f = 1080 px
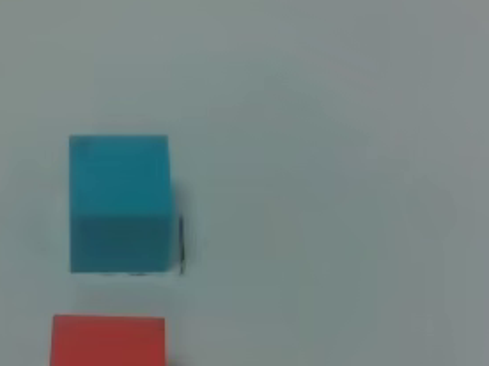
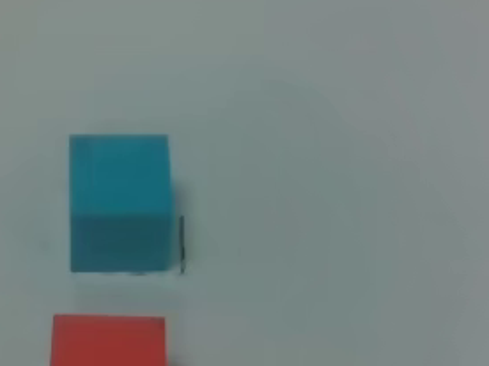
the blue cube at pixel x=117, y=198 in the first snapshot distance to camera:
41.7 cm
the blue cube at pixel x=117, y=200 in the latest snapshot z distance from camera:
41.6 cm
